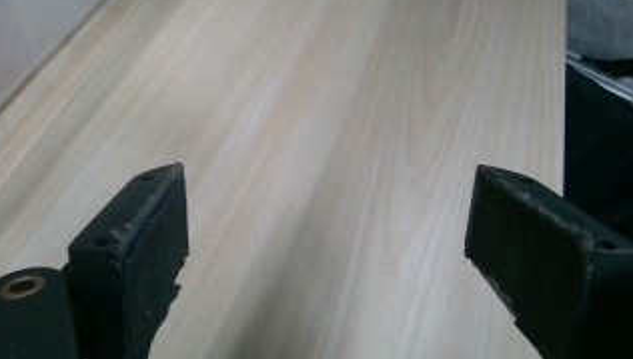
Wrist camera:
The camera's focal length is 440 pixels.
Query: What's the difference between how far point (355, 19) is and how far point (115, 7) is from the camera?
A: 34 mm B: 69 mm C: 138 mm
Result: A
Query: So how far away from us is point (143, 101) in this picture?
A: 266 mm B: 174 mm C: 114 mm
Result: B
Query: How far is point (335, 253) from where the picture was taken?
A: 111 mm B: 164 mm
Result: B
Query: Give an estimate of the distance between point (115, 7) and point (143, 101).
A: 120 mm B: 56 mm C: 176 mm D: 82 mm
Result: B
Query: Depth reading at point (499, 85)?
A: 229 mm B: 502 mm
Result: A
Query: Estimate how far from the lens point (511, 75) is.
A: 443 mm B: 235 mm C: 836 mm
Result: B
